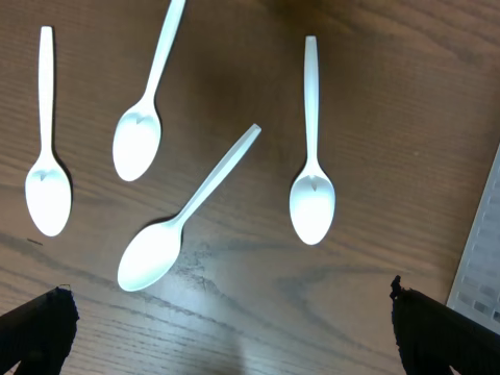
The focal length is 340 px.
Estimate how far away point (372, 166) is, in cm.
28.1
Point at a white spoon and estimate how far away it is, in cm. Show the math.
Pixel: (313, 191)
Edge pixels: (312, 36), (312, 244)
Span in the image = 244 - 36 = 208 px
Physical span ~ 17.0 cm
Depth = focal length * physical span / span in the image = 340 * 17.0 / 208 = 27.8 cm
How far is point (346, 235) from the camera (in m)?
0.284
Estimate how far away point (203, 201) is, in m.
0.281
